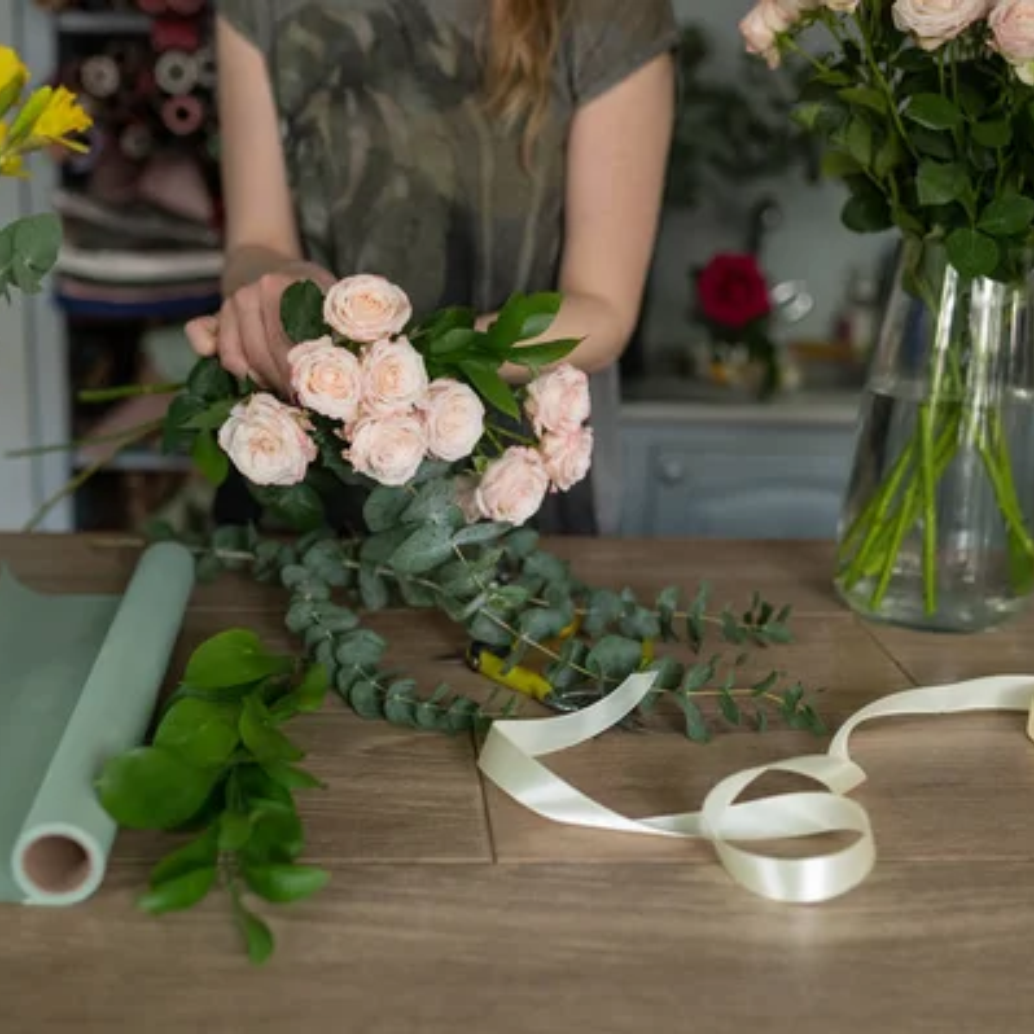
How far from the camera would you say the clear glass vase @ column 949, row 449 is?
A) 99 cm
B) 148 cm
B
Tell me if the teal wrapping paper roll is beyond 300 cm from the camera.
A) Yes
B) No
B
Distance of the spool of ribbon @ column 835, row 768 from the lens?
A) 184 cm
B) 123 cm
B
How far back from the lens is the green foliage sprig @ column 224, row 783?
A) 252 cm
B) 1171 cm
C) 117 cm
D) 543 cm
C
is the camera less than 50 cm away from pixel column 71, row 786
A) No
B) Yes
A
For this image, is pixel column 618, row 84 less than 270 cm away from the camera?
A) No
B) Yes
B
